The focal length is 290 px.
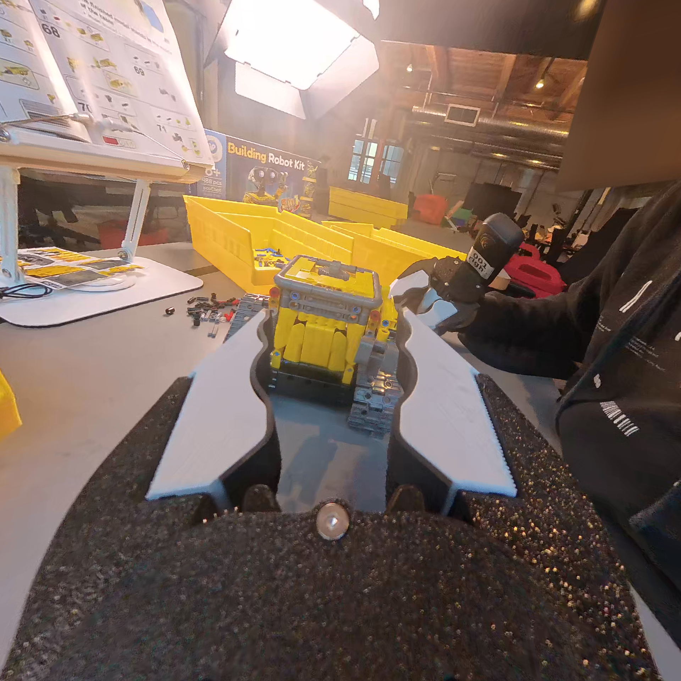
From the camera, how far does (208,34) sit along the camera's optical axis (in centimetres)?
54.8

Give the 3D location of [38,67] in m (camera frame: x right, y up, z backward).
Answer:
(-0.261, 0.236, -0.247)

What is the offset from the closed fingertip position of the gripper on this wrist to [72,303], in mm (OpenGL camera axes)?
(-308, 28, -177)

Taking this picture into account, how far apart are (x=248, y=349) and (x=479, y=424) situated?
3.08 inches

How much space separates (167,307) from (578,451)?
481mm

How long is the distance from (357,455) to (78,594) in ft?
0.659

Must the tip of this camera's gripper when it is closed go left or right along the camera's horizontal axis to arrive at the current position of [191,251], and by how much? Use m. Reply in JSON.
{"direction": "left", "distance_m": 0.312}

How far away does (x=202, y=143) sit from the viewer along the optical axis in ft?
1.426

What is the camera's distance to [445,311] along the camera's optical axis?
34.6 centimetres

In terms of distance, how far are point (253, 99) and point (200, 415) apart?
81.3 cm

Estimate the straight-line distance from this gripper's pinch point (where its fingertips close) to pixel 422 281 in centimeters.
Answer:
24.4

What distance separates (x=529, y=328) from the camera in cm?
44.0

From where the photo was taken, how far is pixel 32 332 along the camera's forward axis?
278mm

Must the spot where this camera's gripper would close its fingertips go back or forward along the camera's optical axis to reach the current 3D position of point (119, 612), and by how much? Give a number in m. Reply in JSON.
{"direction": "back", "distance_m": 0.111}

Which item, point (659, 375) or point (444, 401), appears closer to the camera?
point (444, 401)

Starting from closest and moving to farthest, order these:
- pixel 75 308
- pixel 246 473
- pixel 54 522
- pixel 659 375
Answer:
pixel 246 473
pixel 54 522
pixel 659 375
pixel 75 308

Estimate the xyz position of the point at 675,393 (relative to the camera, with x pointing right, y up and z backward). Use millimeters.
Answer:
(245, -39, -209)

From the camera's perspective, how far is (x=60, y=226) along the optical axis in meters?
2.002

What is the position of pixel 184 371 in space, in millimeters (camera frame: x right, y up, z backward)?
(-150, -30, -276)

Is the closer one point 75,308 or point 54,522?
point 54,522

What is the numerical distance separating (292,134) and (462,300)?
2.113 feet

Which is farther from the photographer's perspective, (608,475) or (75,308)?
(75,308)

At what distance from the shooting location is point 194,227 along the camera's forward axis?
57.0 cm

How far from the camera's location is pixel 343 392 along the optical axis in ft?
0.800

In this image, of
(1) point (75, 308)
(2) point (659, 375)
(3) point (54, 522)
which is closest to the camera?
(3) point (54, 522)

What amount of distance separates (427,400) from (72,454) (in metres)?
0.231

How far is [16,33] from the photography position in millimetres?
235
